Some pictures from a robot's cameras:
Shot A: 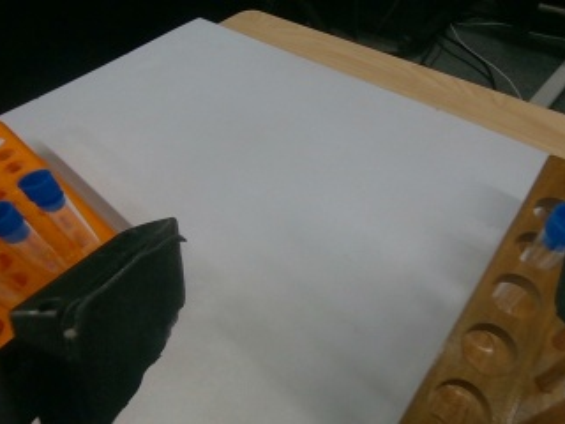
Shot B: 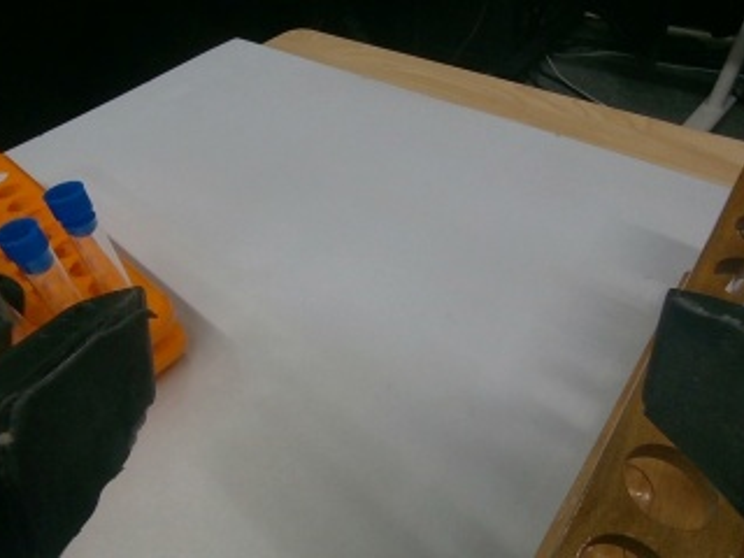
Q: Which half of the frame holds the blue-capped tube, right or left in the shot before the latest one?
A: Left
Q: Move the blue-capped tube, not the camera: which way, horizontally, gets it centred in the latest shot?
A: Right
